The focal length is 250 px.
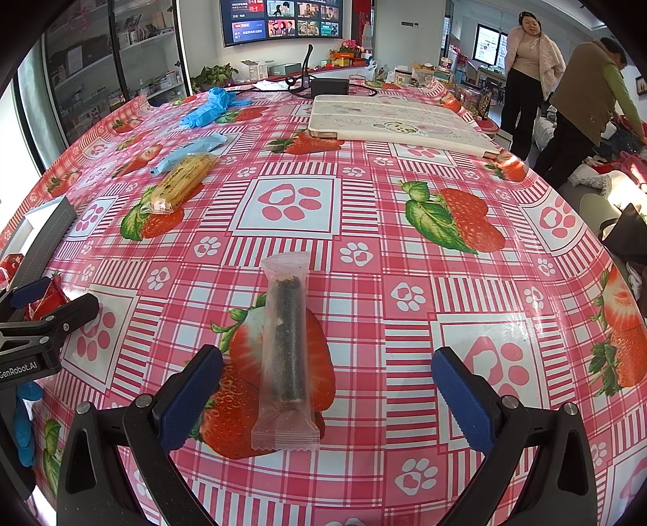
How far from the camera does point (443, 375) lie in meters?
0.093

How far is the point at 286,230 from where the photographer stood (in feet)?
0.531

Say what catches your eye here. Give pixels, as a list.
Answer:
- clear-wrapped dark bar (287,348)

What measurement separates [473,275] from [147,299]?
0.209m

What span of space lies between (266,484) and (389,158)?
0.887ft

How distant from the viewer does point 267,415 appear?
9.1 centimetres

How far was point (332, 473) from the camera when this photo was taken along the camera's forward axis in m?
0.082

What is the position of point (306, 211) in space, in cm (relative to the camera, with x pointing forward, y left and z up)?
(17.2, 1.4, 4.6)

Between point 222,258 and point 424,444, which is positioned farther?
point 222,258

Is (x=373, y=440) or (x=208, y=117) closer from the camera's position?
(x=373, y=440)

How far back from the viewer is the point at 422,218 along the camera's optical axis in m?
0.170

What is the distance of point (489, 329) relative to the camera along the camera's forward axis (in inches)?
4.69

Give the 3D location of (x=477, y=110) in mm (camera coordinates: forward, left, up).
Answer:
(963, -832, 922)

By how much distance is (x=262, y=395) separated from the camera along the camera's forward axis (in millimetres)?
96

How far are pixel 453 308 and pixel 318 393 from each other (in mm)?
86

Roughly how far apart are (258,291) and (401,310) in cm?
7.9

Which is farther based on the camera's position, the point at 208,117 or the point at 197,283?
the point at 208,117

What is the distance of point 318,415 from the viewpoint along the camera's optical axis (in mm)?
98
